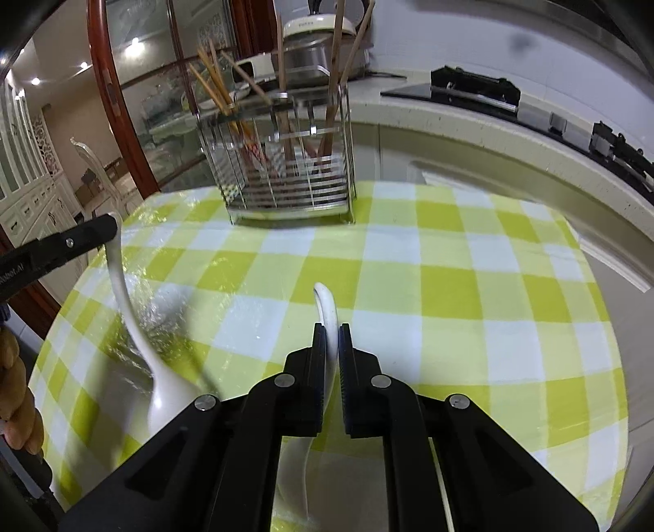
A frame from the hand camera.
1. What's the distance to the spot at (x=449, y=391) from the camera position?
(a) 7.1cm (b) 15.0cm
(b)
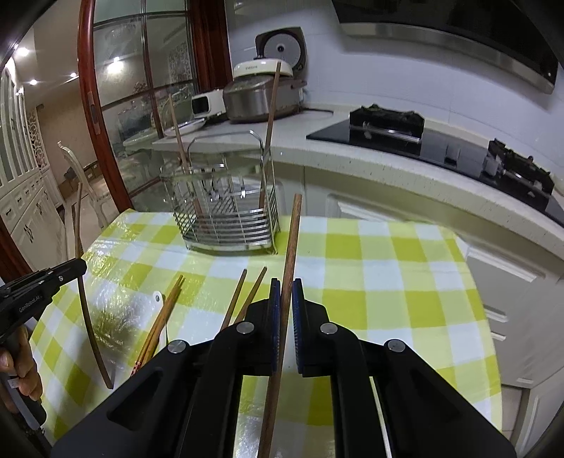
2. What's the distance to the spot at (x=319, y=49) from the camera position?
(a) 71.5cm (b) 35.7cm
(a)
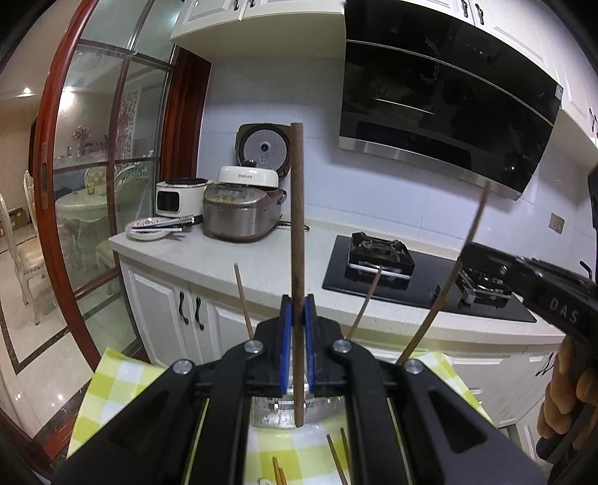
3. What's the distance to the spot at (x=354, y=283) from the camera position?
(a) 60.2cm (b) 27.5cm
(a)
